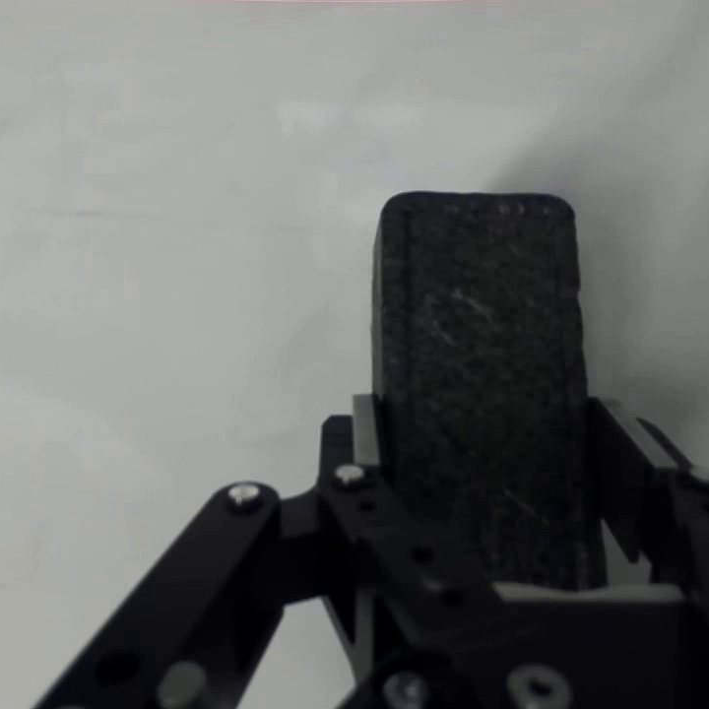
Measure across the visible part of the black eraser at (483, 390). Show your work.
Real size ≈ 4.9 cm
Endpoints: (378, 400), (587, 382)
Size in pixels = √((587 - 378)² + (400 - 382)²) = 210 px
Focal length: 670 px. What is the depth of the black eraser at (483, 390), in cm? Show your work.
Depth = focal length · real size / size in pixels = 670 · 4.9 / 210 = 15.6 cm
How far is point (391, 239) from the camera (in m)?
0.17
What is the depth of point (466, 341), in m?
0.16
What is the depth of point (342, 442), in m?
0.14
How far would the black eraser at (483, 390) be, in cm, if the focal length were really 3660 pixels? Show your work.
Depth = focal length · real size / size in pixels = 3660 · 4.9 / 210 = 85.4 cm
